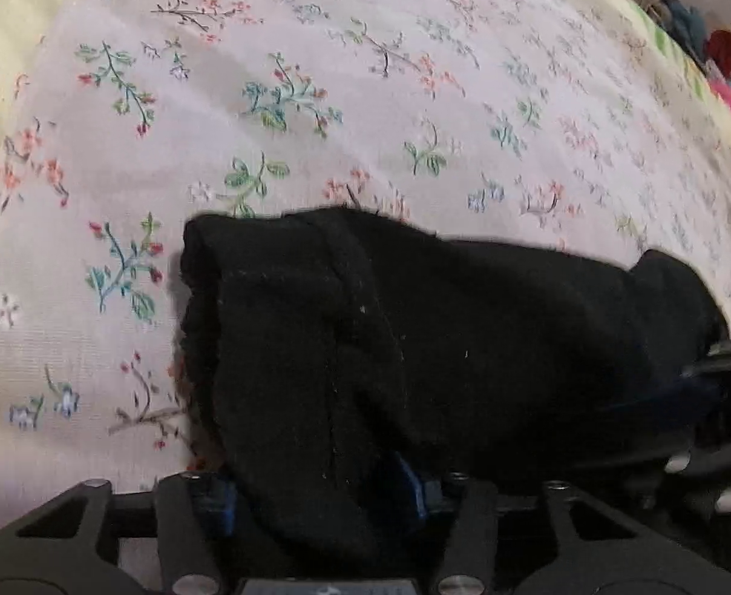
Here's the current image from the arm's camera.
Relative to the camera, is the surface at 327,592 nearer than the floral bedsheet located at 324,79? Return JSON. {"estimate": true}
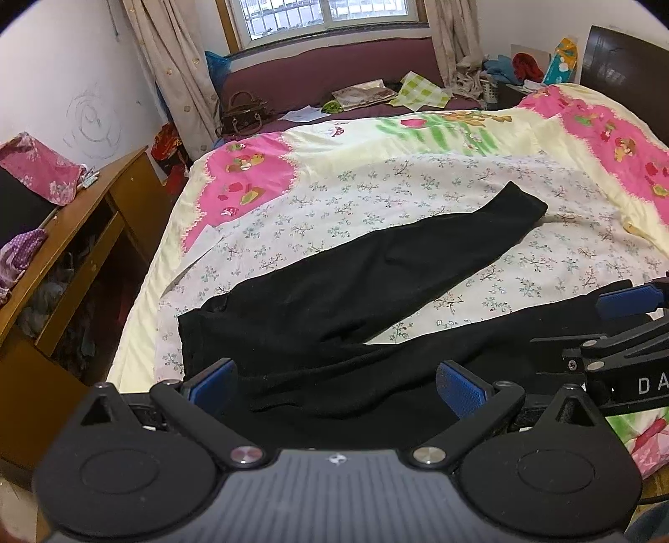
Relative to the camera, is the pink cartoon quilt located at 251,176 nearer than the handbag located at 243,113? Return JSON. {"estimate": true}
